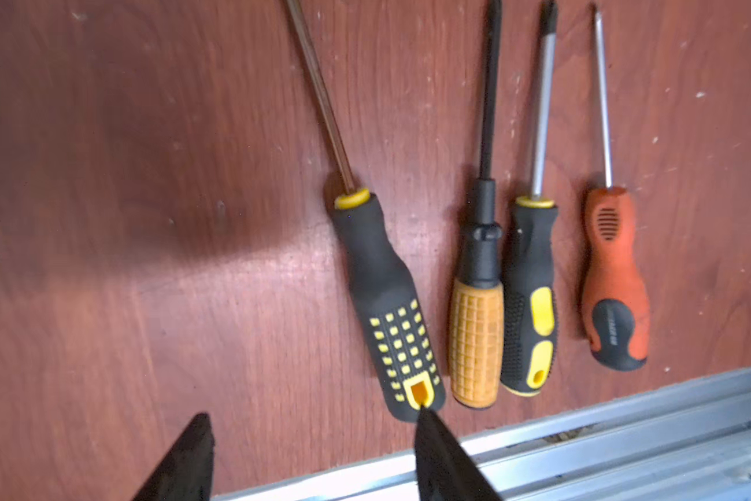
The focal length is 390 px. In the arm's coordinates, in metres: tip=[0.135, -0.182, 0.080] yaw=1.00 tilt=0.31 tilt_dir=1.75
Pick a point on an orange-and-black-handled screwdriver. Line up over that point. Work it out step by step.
Orange-and-black-handled screwdriver: pixel (478, 288)
Spot straight below the gripper: (281, 280)
Gap right in the picture ~ 0.083 m
Gap up in the picture ~ -0.006 m
Picture right, in the arm's axes = (cos(yaw), sin(yaw)) = (cos(1.00), sin(1.00)) = (0.540, 0.841)
Picture up, in the arm's axes = (-sin(yaw), cos(yaw)) = (-0.841, 0.540)
Move = gap right * picture right + gap up * picture up = 0.083 * (0.540, 0.841) + (-0.006) * (-0.841, 0.540) = (0.050, 0.067) m
New position = tip + move = (0.135, -0.182) + (0.050, 0.067) = (0.185, -0.115) m
Distance to move = sqrt(0.050**2 + 0.067**2) = 0.084 m
Lined up already (within 0.02 m)? 0.084 >= 0.02, so no
